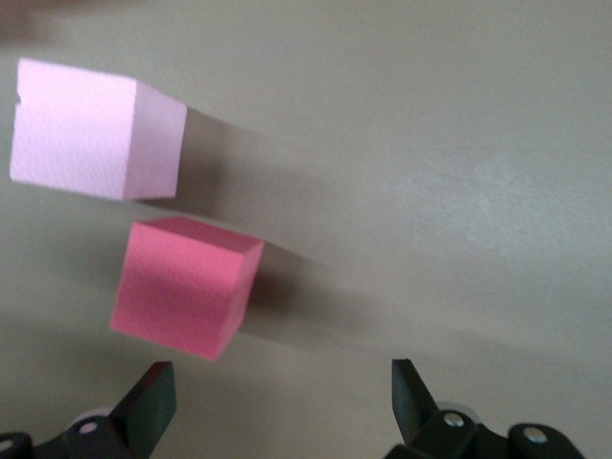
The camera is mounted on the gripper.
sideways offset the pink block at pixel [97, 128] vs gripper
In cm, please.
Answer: Left 8.9 cm.
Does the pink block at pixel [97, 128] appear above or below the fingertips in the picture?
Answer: Above.
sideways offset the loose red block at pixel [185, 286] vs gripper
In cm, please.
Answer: Left 5.1 cm.
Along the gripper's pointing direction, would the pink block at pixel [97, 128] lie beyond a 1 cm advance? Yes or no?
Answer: Yes.
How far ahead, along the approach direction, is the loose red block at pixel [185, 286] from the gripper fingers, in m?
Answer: Approximately 0.029 m.
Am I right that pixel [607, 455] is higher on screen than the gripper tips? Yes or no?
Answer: No.
